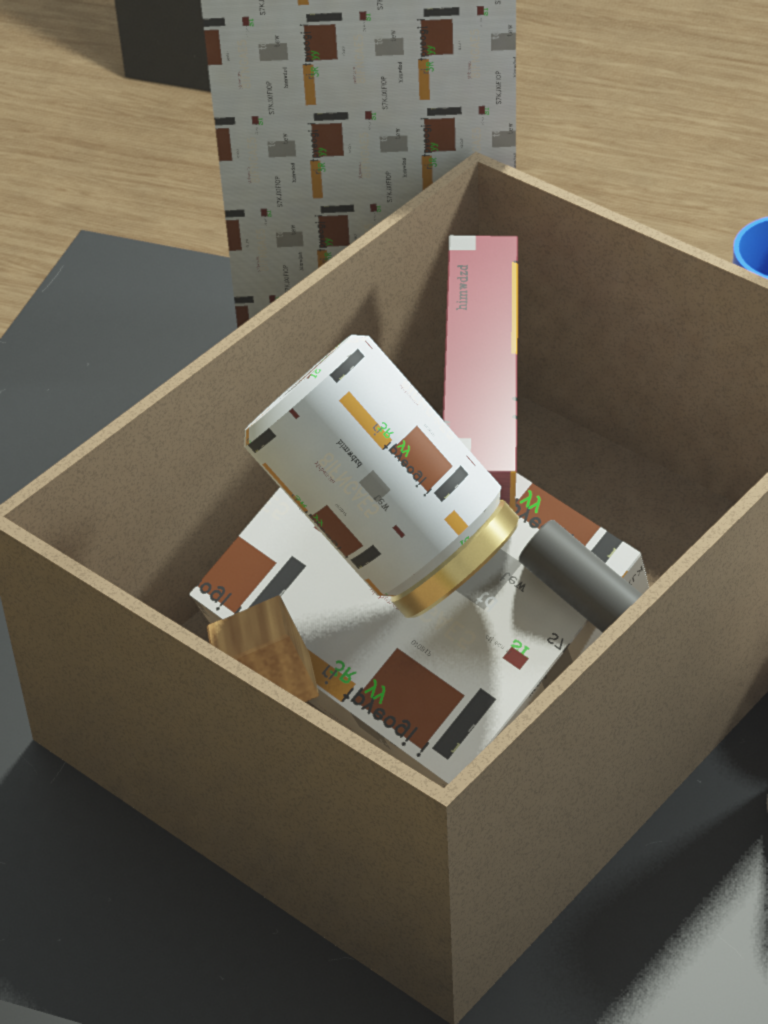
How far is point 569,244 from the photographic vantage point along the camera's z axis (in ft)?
4.372

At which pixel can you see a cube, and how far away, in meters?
[268,646], 1.138 meters

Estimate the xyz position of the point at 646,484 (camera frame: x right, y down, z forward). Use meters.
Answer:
(0.160, -0.017, 1.379)

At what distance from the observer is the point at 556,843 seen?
3.642 feet

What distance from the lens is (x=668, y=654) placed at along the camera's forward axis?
1119 mm

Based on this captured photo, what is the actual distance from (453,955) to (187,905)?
16.7 cm

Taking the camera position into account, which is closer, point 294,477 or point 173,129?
point 294,477

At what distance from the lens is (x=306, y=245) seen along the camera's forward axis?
4.589 feet

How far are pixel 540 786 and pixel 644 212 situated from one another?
6.282ft

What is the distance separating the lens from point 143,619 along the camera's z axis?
1083mm

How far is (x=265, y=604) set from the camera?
1.169m

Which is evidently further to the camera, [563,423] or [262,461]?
[563,423]

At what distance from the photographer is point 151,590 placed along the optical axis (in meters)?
1.270

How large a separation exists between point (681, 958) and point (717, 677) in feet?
0.490

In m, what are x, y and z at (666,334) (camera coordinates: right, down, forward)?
(0.165, -0.104, 1.321)

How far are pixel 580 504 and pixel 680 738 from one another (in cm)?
22.6

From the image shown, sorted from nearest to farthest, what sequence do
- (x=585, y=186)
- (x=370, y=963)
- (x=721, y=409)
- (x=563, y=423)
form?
(x=370, y=963), (x=721, y=409), (x=563, y=423), (x=585, y=186)

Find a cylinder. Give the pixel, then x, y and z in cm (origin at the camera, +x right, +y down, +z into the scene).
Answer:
[578, 575], at (10.0, 3.3, 115.8)

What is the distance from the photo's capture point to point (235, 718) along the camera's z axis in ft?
3.536
